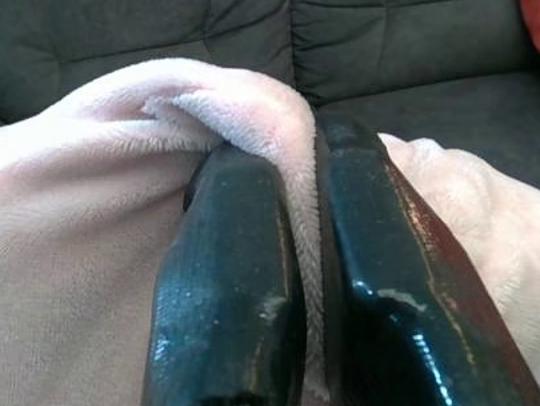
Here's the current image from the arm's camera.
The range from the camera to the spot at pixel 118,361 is 9.5 centimetres.
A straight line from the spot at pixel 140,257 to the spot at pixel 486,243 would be 6.1 centimetres long.
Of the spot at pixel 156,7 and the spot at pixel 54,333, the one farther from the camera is the spot at pixel 156,7.
